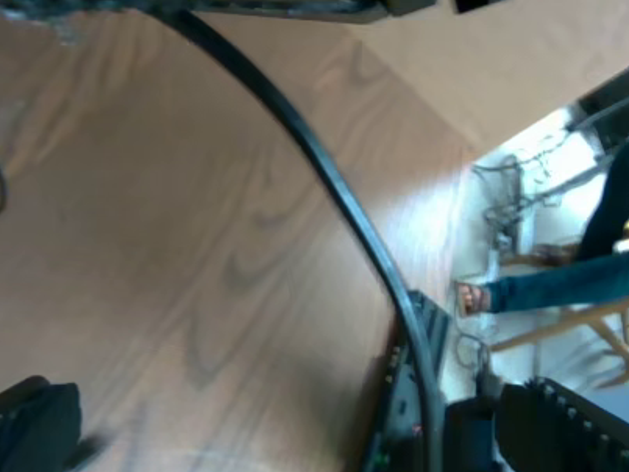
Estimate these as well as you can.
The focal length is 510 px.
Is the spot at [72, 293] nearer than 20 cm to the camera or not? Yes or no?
No
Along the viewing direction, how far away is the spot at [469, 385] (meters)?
Estimated at 1.881 m.
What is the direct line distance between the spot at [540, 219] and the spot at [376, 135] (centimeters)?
I'd say 217.3 cm.
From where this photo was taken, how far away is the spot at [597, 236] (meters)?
Somewhere near 1.897 m.
